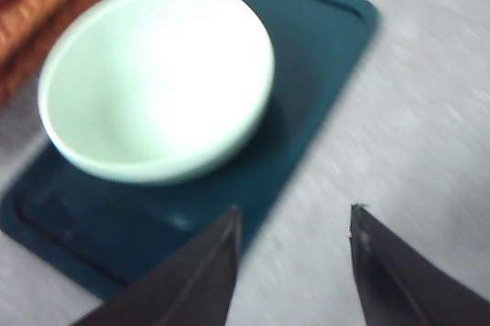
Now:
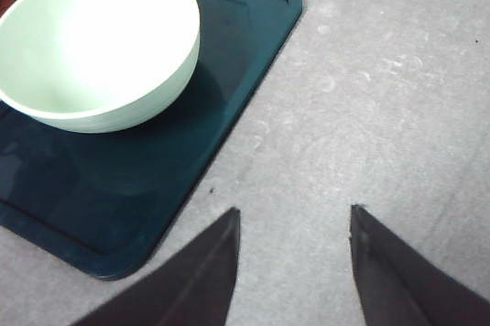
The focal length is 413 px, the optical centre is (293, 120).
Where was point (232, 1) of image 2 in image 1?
[299, 17]
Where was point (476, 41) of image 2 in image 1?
out of view
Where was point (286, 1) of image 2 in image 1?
[361, 19]
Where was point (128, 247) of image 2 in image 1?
hidden
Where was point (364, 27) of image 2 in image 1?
[449, 50]
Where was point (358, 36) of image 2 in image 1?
[442, 61]
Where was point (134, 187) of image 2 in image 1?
hidden
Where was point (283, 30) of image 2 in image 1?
[356, 54]
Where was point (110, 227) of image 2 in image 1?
hidden
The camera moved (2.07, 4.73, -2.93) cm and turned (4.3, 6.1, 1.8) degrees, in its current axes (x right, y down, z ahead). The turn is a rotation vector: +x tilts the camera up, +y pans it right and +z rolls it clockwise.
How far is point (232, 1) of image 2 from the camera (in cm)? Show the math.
In image 1: (299, 17)
Lens distortion: small
Corrected for the turn = (299, 17) rotated by (-4.3, -6.1, -1.8) degrees = (252, 50)
Disparity in y = 50 − 1 = 49 px
Pixels from centre = 50 − 120 = -70 px
Depth = (focal length × move down − pixels from centre × move ahead) ÷ disparity = (413 × 4.73 − (-70) × (-2.93)) ÷ 49 = (1953.49 − 205.1) ÷ 49 = 1748.39 ÷ 49 = 35.7 cm
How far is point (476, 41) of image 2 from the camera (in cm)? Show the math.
In image 1: out of view, so can't triangulate
Depth by eye ≈ 33.8 cm
